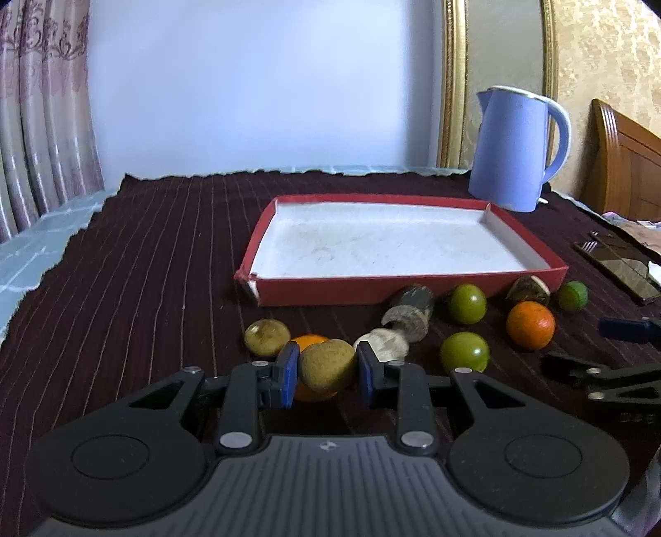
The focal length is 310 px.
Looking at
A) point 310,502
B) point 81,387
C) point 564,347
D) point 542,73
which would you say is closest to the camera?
point 310,502

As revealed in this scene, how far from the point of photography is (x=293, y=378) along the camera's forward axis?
120 mm

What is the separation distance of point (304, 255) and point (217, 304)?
11.0cm

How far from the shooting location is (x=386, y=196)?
39.3 cm

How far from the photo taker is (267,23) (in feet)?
2.205

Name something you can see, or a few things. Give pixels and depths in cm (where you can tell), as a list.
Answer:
- orange (308, 340)
- round yellow-brown fruit (327, 366): 13.1 cm
- red tray (372, 289): 24.1 cm

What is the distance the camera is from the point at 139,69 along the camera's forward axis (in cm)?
70.6

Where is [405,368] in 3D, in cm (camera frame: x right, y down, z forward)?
(2.6, 3.2, 10.0)

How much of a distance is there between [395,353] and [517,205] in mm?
471

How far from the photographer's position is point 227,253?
0.331m

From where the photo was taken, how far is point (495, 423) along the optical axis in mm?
60

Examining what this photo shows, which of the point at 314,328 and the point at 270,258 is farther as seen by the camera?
the point at 270,258

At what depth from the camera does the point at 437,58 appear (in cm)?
68.8

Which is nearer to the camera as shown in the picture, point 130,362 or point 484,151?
point 130,362

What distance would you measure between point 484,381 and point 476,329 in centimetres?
16.5

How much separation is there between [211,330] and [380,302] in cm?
13.7

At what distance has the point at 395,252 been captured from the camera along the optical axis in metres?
0.331

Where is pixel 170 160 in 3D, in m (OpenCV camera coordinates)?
(-0.531, -0.385, 0.892)
